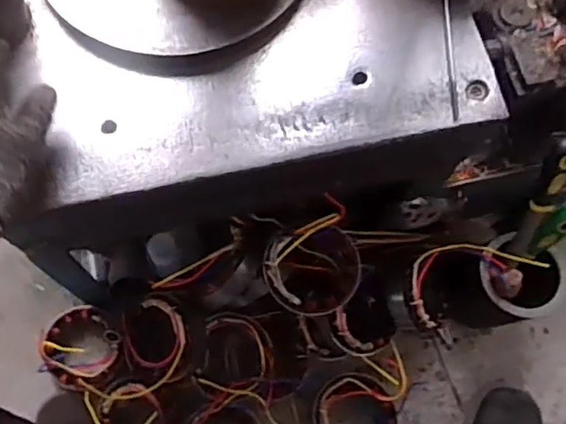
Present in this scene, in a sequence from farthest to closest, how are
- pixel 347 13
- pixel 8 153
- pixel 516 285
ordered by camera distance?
pixel 516 285, pixel 347 13, pixel 8 153

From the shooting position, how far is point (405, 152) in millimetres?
736

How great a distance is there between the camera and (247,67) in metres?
0.531

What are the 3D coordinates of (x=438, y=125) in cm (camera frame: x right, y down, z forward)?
(13.2, -7.5, 53.6)

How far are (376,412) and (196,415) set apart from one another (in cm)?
26.6

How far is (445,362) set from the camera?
0.948 metres

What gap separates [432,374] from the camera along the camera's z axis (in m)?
0.906

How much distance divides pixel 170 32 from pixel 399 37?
0.207 metres

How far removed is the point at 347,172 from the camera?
773 millimetres

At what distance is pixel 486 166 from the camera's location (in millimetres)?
733

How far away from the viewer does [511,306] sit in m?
0.793

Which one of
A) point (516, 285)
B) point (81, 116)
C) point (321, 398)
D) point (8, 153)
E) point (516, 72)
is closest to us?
point (8, 153)

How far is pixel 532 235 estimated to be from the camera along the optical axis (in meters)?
0.803

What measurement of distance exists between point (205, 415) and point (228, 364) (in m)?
0.075

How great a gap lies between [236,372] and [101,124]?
0.458 metres

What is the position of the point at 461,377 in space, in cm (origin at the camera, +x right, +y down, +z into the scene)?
(26.6, 25.2, 94.1)

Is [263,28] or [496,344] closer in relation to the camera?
[263,28]

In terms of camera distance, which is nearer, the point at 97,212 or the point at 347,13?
the point at 347,13

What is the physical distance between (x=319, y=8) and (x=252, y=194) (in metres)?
0.325

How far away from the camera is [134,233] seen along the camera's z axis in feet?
2.726

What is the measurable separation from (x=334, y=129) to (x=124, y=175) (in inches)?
7.25

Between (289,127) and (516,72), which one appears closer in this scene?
(289,127)

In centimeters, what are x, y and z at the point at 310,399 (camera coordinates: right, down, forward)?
(3.7, 27.2, 87.5)
